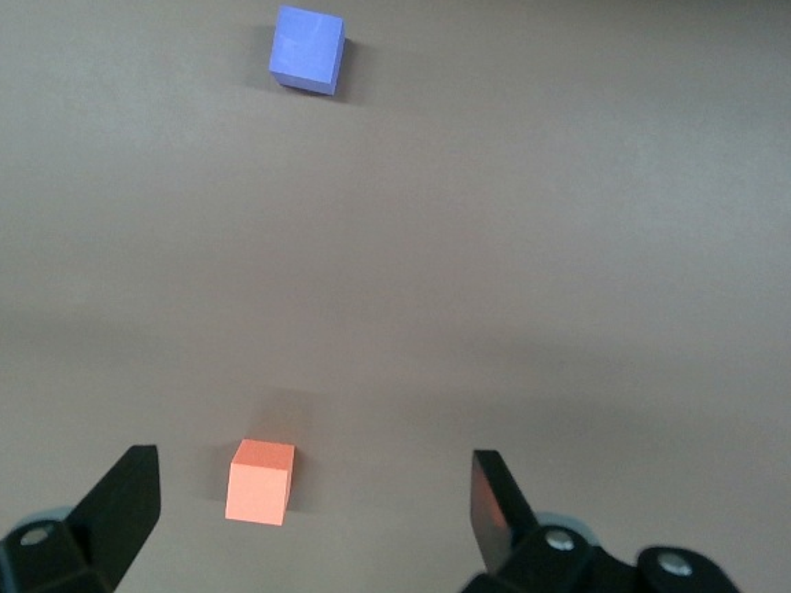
How far does the arm still need to advance before the fingertips are even with the blue block at [311, 37]?
Roughly 35.9 cm.
Is the orange block at [261, 468] beyond where the jaws end up after a 70 cm advance along their pointing direction? (Y/N)
N.
what's the side-to-side gap from the fingers to the orange block at [261, 468]
8.4 cm left.
I want to point straight at the orange block at [261, 468]. In my camera view, up or down?
Down.
In which direction and by how much should the end effector translate sideways to align with the blue block at [311, 37]?
2.7 cm left.
